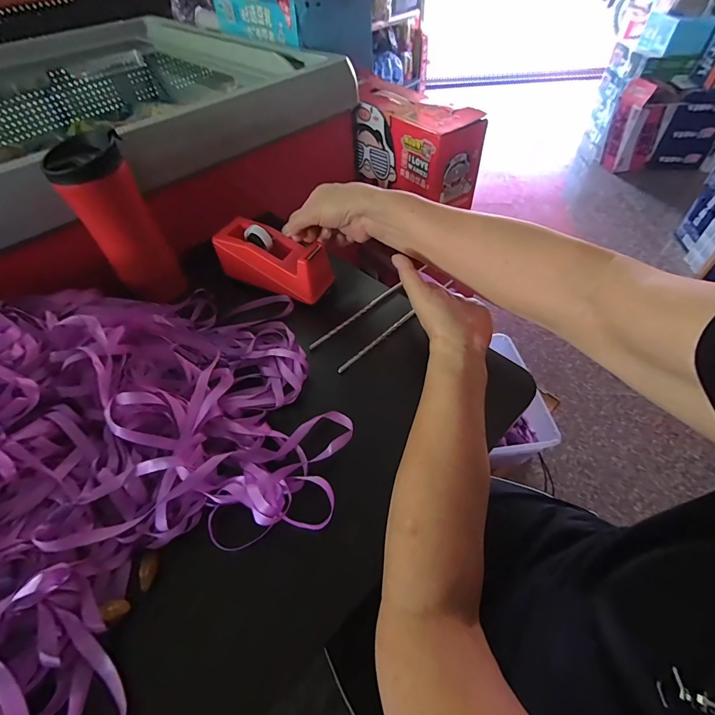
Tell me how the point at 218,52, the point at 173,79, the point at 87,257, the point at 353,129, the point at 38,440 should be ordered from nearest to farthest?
the point at 38,440 < the point at 87,257 < the point at 353,129 < the point at 218,52 < the point at 173,79

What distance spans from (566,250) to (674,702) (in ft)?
0.98

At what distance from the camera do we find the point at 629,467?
1.13 metres

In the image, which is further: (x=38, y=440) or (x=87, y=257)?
(x=87, y=257)

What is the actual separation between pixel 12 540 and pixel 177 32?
1096mm

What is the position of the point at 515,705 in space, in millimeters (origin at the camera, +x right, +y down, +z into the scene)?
(84, 185, 198)

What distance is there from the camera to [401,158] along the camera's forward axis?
2.041ft

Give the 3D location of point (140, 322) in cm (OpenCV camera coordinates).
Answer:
(-23.4, -3.7, 40.2)

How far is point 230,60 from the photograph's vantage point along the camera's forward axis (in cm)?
74.6

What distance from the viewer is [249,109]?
21.00 inches

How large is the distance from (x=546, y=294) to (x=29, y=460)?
0.45 metres

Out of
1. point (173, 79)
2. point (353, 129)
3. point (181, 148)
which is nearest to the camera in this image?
point (181, 148)

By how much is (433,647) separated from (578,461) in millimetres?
1137

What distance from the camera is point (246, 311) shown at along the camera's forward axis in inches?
19.31

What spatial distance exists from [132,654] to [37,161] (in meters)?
0.95

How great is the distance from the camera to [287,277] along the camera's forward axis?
1.537 ft

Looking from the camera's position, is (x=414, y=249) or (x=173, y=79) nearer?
(x=414, y=249)

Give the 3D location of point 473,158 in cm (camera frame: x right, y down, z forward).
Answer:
(18.6, -32.0, 59.6)

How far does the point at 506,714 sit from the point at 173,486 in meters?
0.27

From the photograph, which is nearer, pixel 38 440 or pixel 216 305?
pixel 38 440

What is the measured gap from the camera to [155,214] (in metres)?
0.49

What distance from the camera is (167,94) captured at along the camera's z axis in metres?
1.06

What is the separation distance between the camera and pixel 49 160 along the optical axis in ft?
1.29
